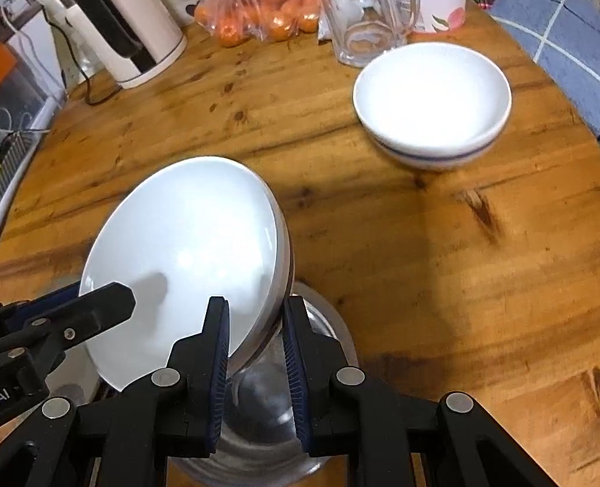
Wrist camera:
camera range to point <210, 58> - 46.0 cm
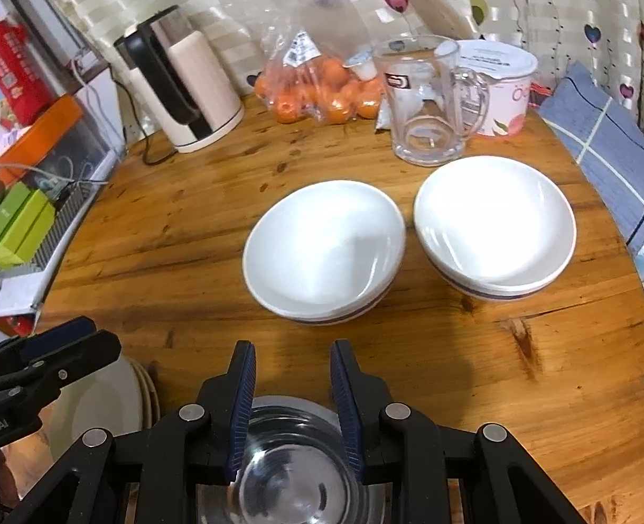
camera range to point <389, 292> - 24.5 cm
